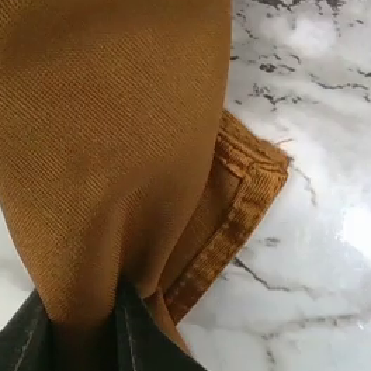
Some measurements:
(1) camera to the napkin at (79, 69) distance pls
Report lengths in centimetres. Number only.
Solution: 10.7
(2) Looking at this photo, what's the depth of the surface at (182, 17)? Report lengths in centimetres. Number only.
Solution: 11.4
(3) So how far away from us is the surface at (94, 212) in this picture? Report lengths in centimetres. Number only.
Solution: 11.2
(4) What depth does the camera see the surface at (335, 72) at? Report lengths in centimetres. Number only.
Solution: 13.0
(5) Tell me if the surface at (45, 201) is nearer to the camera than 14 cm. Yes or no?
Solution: yes
